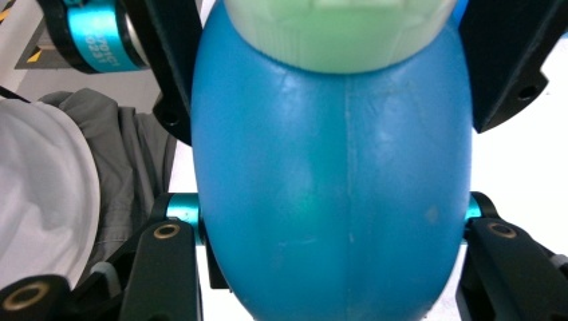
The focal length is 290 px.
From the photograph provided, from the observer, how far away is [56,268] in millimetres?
275

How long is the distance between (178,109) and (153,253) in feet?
0.11

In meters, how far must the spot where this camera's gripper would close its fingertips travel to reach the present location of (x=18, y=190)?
0.28

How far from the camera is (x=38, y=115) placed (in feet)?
1.09

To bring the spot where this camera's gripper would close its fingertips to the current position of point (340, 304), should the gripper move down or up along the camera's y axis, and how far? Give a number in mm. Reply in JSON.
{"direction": "down", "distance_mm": 19}

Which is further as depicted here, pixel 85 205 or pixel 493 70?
pixel 85 205

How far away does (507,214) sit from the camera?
0.26m

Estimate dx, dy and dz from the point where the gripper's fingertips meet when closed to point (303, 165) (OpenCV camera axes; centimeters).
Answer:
(-0.6, -0.6, -6.5)

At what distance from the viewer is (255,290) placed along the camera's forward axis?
0.183ft

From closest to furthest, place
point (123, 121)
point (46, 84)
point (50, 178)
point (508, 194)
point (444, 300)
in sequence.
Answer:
point (444, 300)
point (508, 194)
point (50, 178)
point (123, 121)
point (46, 84)

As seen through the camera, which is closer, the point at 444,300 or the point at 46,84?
the point at 444,300

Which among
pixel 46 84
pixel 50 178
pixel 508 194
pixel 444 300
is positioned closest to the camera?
pixel 444 300

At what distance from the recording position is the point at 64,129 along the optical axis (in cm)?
33.9

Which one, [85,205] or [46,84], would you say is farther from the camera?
[46,84]

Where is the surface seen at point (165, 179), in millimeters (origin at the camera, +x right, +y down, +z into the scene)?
(-150, 25, 370)

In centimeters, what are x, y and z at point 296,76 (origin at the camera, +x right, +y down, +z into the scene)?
(0.2, -1.3, 4.5)

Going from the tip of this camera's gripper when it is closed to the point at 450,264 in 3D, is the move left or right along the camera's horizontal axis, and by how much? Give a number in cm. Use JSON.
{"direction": "right", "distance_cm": 2.4}

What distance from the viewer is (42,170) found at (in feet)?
0.95

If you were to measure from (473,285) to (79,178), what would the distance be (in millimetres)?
366

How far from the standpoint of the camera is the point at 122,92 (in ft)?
4.16

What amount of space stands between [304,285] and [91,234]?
336 mm

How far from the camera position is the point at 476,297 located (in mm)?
63

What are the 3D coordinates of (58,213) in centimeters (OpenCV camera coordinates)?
(-22.0, 5.2, 28.3)

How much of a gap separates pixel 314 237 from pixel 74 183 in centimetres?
34.7

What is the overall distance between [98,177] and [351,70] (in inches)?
14.70

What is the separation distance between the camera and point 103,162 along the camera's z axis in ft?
1.14

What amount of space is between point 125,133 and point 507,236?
394 mm
